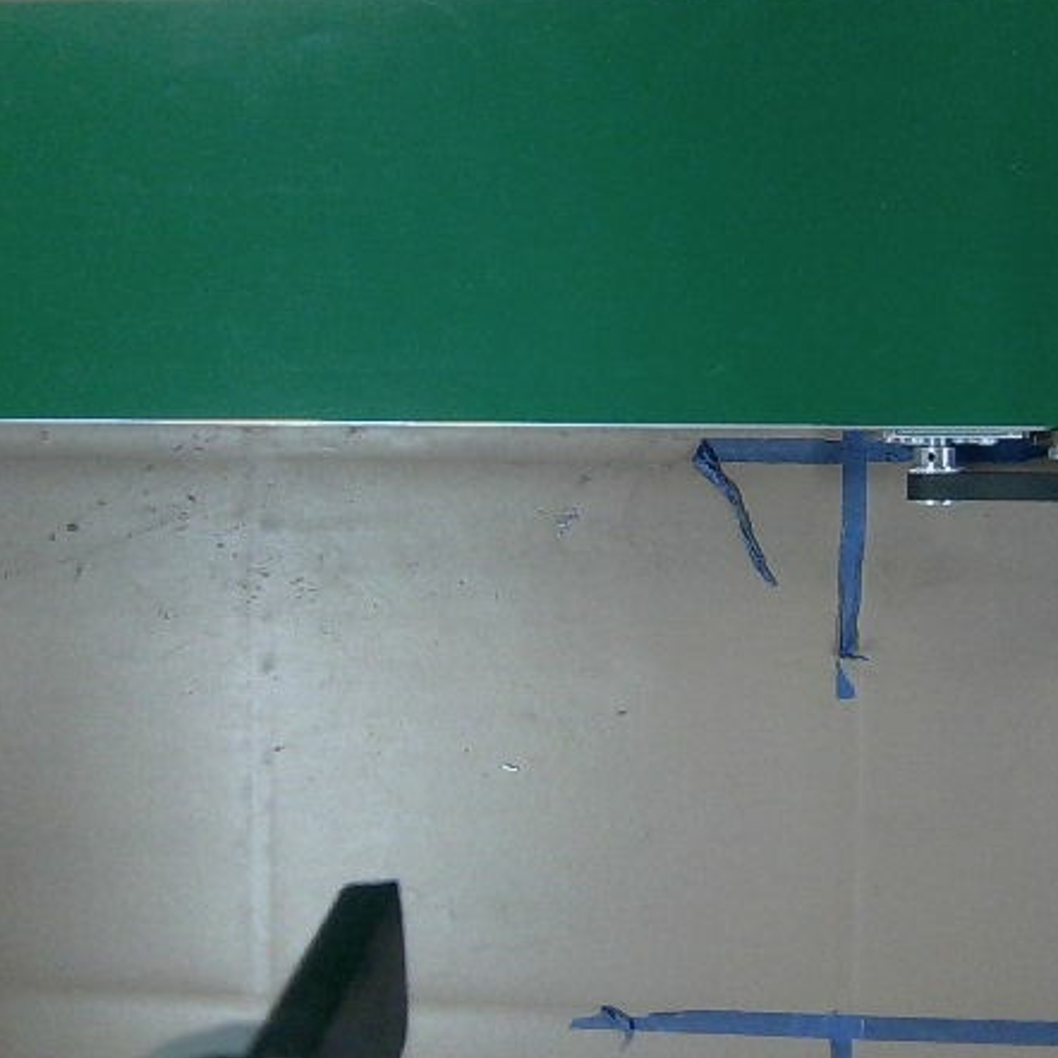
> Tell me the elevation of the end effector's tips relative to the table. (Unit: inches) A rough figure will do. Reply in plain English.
The tips are 12 in up.
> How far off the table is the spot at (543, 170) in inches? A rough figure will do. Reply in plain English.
It's 3 in up.
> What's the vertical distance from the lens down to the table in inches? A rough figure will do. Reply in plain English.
The camera is at 18 in.
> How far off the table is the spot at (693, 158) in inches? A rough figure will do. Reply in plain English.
It's 3 in up.
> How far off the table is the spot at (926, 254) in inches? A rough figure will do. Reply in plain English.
It's 3 in up.
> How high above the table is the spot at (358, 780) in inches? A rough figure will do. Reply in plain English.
Its height is 0 in.
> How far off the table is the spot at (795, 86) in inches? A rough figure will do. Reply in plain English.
It's 3 in up.
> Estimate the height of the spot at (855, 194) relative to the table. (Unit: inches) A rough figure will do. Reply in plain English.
Its height is 3 in.
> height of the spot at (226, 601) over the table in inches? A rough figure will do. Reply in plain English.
It's 0 in up.
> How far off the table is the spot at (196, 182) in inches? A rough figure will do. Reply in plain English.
It's 3 in up.
